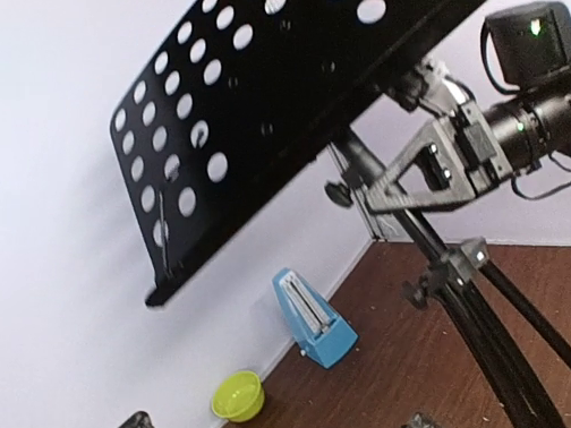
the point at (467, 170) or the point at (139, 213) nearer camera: The point at (467, 170)
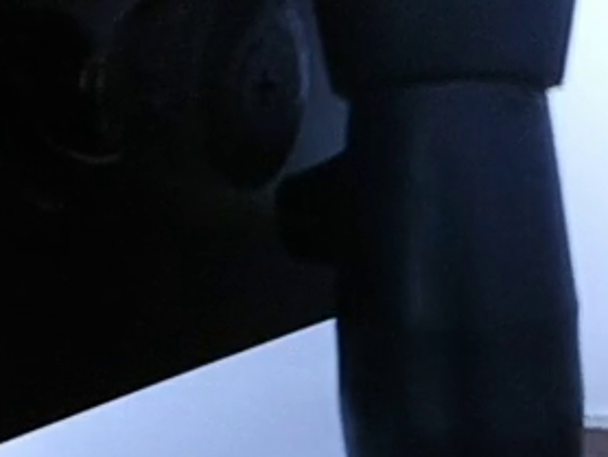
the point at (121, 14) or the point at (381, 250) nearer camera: The point at (381, 250)
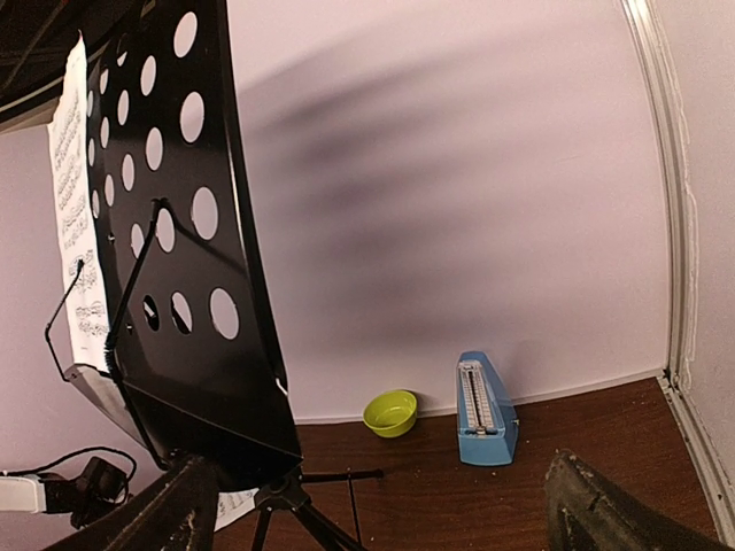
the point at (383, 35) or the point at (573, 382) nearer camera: The point at (383, 35)
